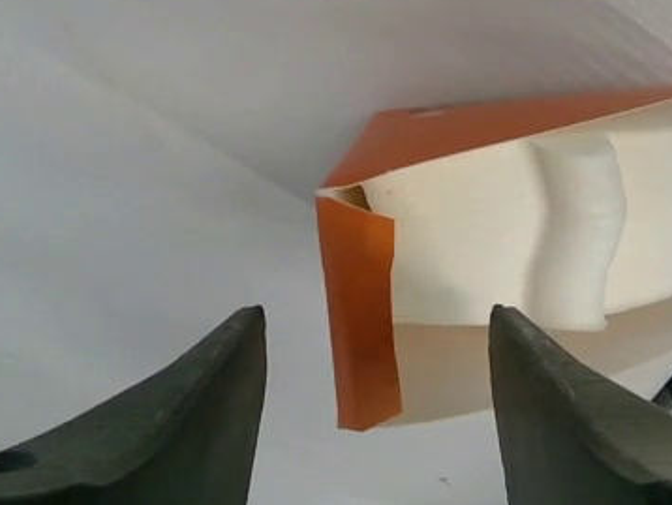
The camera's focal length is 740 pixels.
1. depth of point 45,214
Measure in cm. Tell me briefly.
About 30.0 cm.
2. Is point 241,303 in front of point 350,275, as seen from the camera? Write 1 for yes and 0 for no.
0
3. Now find how far point 241,303 is from point 213,398. Measure in cm. Tell me briefly.
approx 19.8 cm
